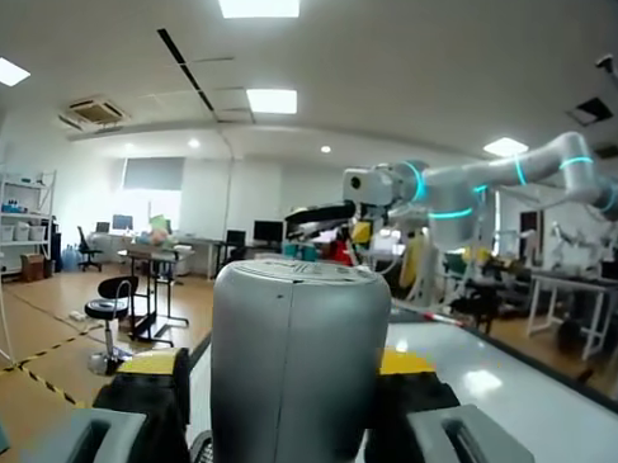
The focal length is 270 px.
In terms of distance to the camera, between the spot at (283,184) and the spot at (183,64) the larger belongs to the spot at (283,184).
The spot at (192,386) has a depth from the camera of 0.28 m.
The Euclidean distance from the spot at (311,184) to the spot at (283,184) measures 0.51 m.
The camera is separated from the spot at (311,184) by 4.91 m.
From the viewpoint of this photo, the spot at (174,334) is 2.09 m away.
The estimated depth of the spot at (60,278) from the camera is 2.76 m.
